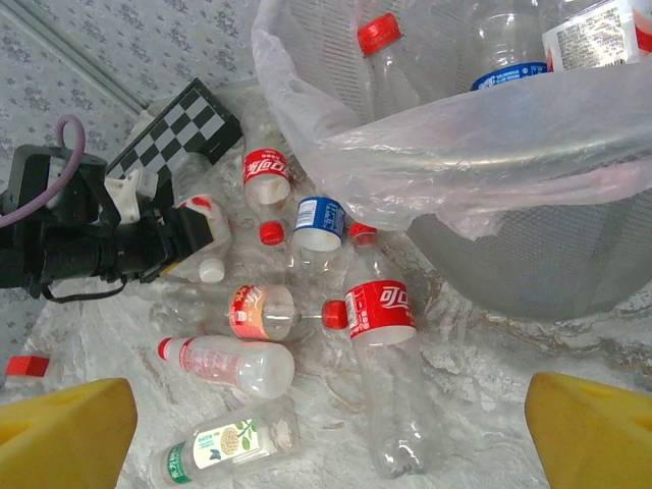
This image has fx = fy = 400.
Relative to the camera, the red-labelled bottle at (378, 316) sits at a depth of 0.356 metres.
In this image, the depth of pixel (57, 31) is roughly 0.763 metres.
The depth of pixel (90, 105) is 0.846 metres.
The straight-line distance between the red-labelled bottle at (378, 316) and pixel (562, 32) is 0.248 metres.
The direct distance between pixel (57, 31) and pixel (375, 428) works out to 0.907 metres.
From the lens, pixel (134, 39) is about 0.742 metres away.
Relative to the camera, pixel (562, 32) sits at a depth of 0.246 metres.
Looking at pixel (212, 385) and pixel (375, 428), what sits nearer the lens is pixel (375, 428).
